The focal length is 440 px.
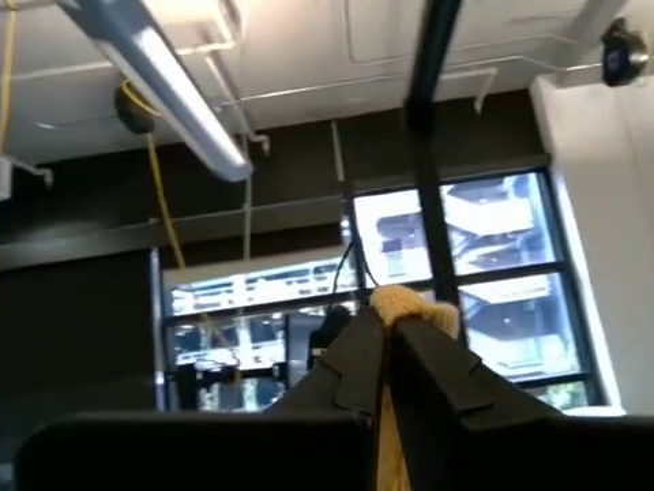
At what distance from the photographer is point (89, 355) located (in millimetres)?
2725

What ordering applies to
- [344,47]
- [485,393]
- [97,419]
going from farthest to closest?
1. [344,47]
2. [485,393]
3. [97,419]

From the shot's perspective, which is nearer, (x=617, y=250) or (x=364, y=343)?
(x=364, y=343)

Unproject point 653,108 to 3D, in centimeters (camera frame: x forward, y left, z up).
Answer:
(255.6, -195.3, 81.9)

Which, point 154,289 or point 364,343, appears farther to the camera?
point 154,289

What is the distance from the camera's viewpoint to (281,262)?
2815mm

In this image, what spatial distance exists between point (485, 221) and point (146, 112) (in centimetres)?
214.9

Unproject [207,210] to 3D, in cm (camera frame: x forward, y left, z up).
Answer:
(287.5, 76.8, 22.2)

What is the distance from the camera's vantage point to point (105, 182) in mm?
2956

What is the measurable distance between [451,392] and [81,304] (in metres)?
3.16

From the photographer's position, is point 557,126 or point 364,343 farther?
point 557,126

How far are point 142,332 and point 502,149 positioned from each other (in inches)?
100.48

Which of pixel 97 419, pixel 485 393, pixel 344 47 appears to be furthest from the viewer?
pixel 344 47

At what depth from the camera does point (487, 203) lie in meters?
2.88

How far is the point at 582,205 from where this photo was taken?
251.4 cm

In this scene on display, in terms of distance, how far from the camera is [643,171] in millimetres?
2492

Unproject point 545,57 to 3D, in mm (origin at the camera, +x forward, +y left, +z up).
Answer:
(2571, -1300, 1113)

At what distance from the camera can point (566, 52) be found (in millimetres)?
2537

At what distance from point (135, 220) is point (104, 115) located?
26.28 inches

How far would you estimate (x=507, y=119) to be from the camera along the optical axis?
285.9cm

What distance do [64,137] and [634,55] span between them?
327.3 cm

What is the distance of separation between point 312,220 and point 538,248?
1.47 meters

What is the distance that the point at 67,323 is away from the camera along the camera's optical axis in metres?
2.77
